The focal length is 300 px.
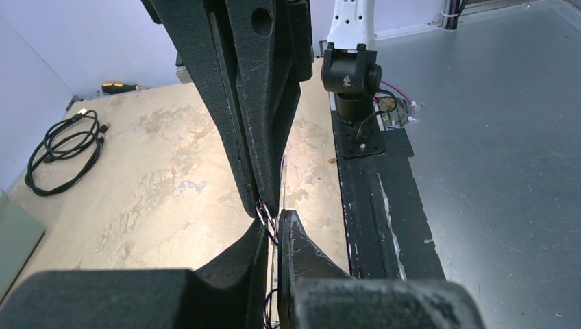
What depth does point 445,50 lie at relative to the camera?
0.629 meters

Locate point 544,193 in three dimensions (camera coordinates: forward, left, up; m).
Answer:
(0.393, -0.337, -0.036)

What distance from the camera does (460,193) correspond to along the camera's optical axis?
0.416m

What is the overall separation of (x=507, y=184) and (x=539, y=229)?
71mm

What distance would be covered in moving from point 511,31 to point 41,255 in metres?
1.016

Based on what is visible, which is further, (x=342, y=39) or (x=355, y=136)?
(x=355, y=136)

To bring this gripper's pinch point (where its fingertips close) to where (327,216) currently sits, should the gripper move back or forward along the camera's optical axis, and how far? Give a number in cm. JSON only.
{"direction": "forward", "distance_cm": 29.6}

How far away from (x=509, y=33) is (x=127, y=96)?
925mm

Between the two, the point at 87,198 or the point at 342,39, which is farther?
the point at 87,198

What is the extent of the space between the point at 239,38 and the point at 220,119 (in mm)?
31

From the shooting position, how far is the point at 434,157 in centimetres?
46.4

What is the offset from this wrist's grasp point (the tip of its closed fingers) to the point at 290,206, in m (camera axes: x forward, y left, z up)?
(0.320, 0.000, -0.038)

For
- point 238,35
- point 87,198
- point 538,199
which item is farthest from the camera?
point 87,198

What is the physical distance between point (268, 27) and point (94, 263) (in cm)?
52.4

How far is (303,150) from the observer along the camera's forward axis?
1.763ft

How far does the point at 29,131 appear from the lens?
0.719m

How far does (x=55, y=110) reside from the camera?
0.799 m

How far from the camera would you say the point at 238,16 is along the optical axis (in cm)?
10.3

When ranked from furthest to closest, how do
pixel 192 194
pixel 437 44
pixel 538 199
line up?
pixel 437 44
pixel 192 194
pixel 538 199

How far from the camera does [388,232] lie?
0.405 meters

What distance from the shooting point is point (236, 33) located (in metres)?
0.105

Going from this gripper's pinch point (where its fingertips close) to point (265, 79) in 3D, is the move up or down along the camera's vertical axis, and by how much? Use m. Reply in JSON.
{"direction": "up", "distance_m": 0.057}

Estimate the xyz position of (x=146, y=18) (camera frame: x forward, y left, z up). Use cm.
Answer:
(69.2, 35.2, 35.3)

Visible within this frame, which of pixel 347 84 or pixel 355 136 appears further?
pixel 355 136

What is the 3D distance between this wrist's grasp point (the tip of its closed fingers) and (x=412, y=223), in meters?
0.311

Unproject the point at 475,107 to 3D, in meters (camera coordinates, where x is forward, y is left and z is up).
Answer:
(0.512, -0.316, 0.105)

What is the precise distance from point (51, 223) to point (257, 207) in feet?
2.016
